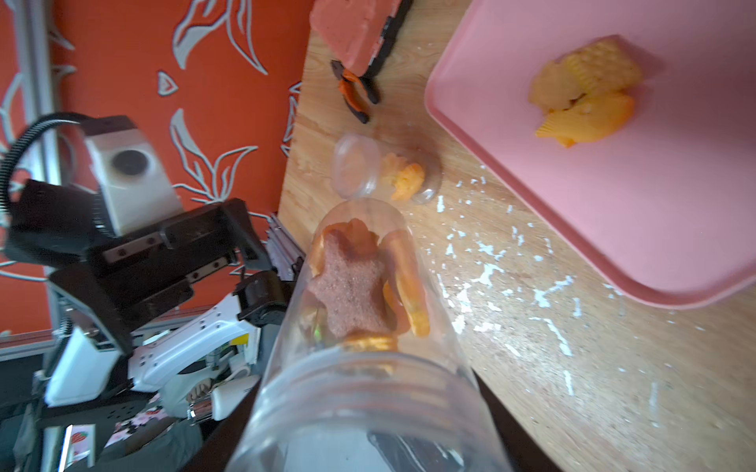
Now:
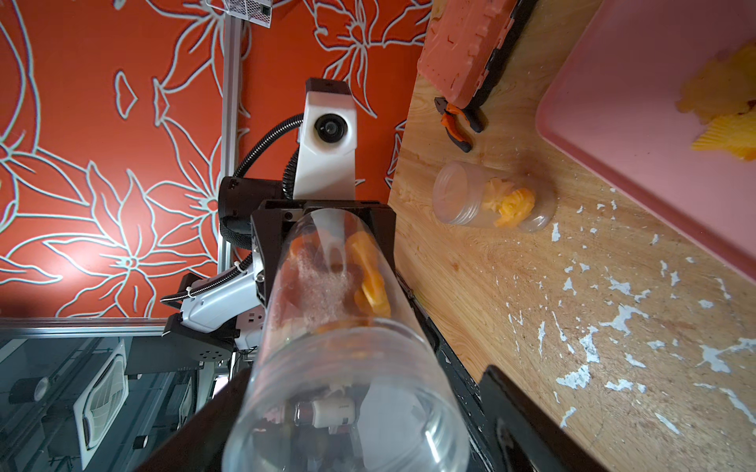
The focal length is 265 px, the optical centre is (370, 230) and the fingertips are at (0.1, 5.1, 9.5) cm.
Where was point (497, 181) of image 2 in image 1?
[393, 156]
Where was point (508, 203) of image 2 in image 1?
[402, 178]
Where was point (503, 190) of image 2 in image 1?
[397, 165]
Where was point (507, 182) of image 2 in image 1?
[401, 157]
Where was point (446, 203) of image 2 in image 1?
[344, 178]
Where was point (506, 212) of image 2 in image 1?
[401, 187]
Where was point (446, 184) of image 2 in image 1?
[343, 159]
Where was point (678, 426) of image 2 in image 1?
[519, 350]
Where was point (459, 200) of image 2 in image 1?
[357, 175]
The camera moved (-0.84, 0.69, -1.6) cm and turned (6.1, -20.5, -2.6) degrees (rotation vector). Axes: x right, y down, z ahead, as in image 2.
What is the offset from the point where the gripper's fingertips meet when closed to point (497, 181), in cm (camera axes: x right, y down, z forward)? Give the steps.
In image 1: (393, 156)
Lens distortion: small
Corrected for the turn = (393, 156) rotated by (-6.1, 20.5, 2.6) degrees = (497, 183)
Parallax in y = 183 - 181 = 2 px, too small to triangulate
Estimated depth ~ 28.4 cm
Right of the camera ~ 13.7 cm
Down from the camera ~ -4.9 cm
Offset = (right, down, depth) - fingertips = (13.7, -4.9, 28.4) - (0.1, 5.1, 9.5) = (13.6, -10.0, 18.9) cm
Between the fingers? no
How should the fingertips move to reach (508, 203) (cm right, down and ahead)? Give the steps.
In image 1: (402, 178)
Lens distortion: small
Corrected for the turn = (402, 178) rotated by (-6.1, 20.5, 2.6) degrees = (508, 207)
Parallax in y = 207 - 203 = 4 px, too small to triangulate
Estimated depth ~ 29.3 cm
Right of the camera ~ 15.4 cm
Down from the camera ~ -2.7 cm
Offset = (right, down, depth) - fingertips = (15.4, -2.7, 29.3) - (0.1, 5.1, 9.5) = (15.3, -7.8, 19.8) cm
Between the fingers? no
